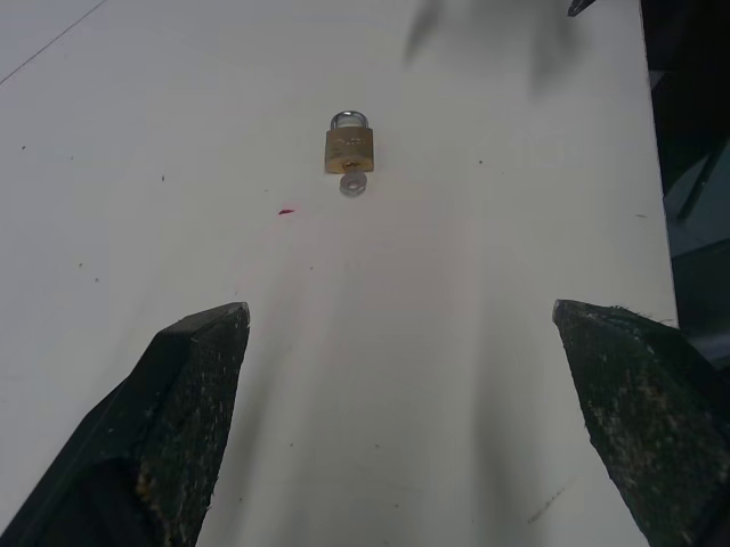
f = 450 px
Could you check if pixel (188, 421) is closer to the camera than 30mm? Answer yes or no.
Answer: no
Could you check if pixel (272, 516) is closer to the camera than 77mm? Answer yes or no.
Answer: no
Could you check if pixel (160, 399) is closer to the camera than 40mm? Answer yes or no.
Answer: no
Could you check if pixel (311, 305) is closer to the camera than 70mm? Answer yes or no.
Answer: no
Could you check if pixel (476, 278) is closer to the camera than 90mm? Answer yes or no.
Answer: no
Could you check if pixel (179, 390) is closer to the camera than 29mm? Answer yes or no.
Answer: no
